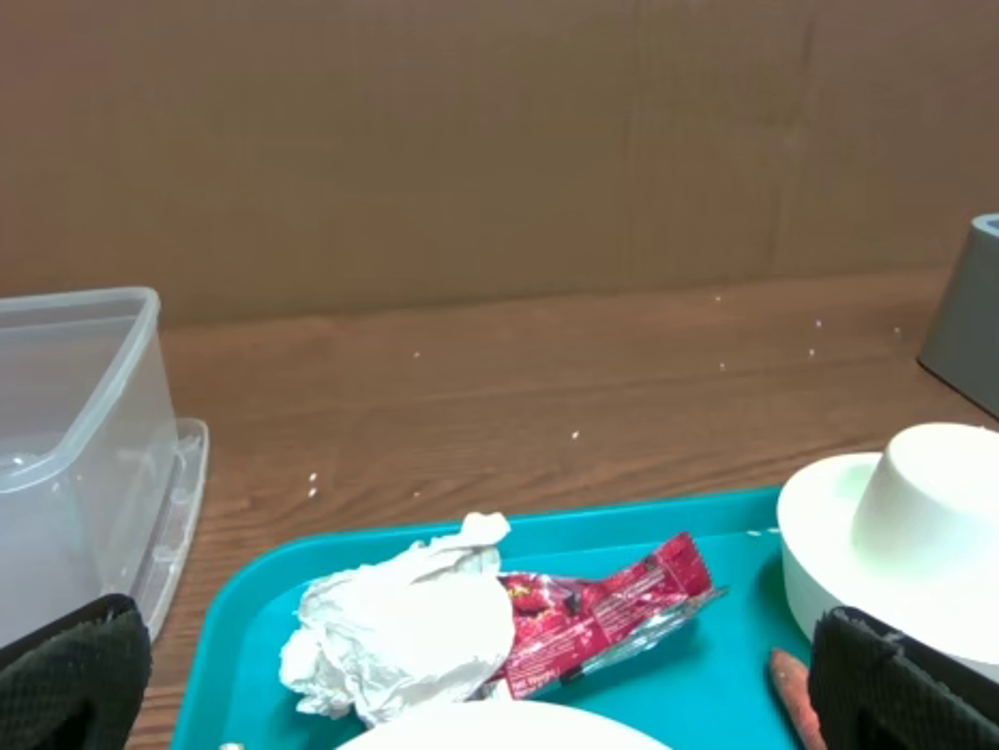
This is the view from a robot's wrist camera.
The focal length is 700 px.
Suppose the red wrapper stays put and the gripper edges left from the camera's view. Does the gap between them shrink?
no

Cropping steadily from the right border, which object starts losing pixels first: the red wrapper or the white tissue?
the red wrapper

